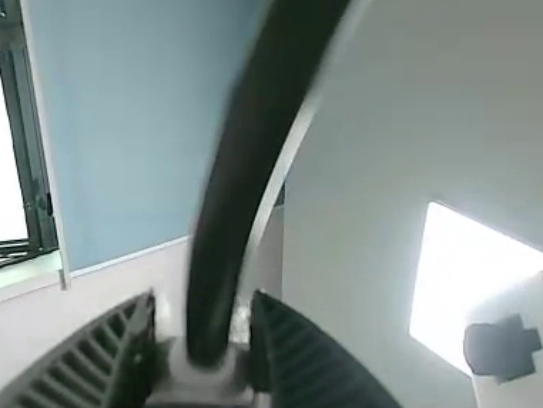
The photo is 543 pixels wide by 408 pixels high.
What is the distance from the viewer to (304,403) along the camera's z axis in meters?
0.100

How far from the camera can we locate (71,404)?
0.092 meters

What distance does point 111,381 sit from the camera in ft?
0.322

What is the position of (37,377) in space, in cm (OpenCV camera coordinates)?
(-3.5, 2.6, 9.6)

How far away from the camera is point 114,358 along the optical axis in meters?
0.102

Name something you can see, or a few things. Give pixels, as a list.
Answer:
- black cord (252,120)

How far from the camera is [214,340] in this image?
114mm

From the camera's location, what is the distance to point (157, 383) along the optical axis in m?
0.115

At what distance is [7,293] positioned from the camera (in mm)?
2130

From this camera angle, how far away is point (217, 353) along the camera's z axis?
115mm
